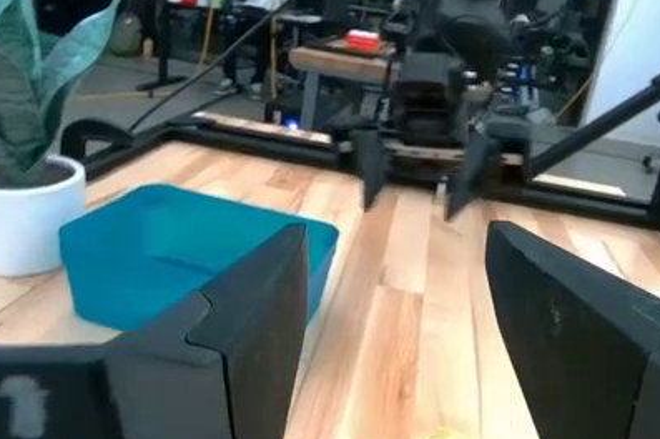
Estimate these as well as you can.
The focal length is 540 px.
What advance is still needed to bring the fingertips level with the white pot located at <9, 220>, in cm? 27.8
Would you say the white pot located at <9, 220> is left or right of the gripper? left
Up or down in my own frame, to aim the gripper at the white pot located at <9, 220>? down
